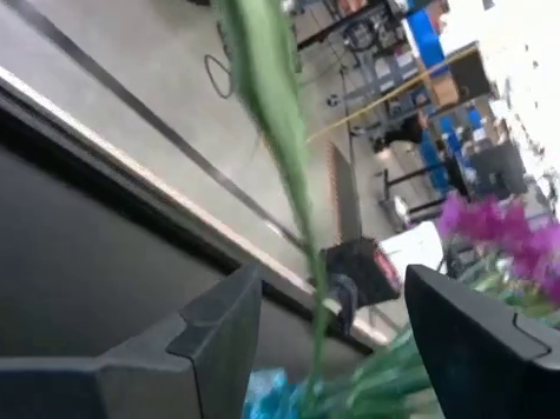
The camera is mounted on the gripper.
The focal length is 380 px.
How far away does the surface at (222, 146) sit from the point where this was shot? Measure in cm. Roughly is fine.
204 cm
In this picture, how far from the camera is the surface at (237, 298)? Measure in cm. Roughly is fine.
8 cm
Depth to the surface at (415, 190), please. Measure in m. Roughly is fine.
5.43 m
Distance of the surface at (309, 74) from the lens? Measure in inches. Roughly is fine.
147 in
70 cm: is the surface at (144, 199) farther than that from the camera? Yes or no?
no
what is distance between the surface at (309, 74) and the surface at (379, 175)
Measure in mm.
1648 mm
